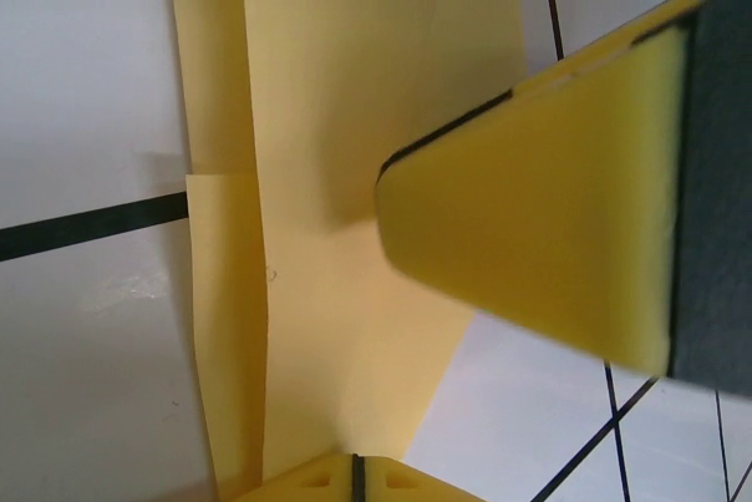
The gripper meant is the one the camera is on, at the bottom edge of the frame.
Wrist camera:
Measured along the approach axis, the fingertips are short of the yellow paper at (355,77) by 37 mm.
